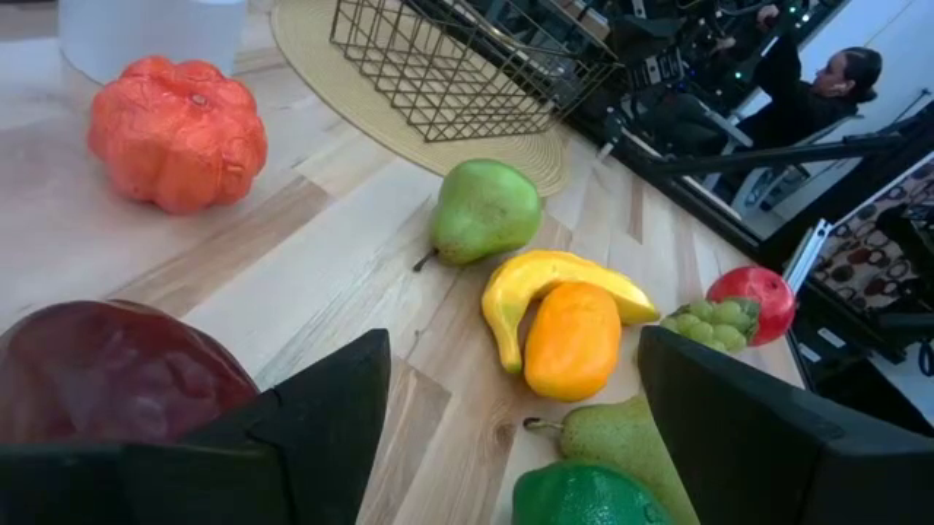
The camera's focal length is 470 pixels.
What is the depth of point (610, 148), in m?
0.70
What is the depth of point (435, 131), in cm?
46.6
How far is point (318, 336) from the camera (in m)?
0.25
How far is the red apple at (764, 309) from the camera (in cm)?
43.0
